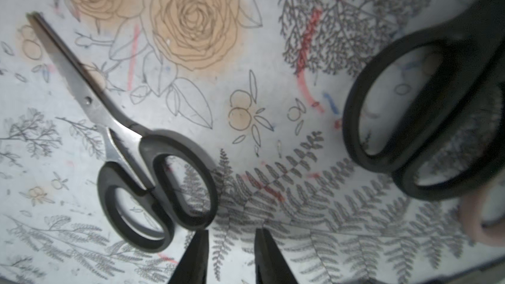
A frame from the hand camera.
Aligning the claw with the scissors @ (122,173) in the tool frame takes 5.6 cm left and 2.3 cm up.
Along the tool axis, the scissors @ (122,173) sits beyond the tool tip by 1.7 cm.
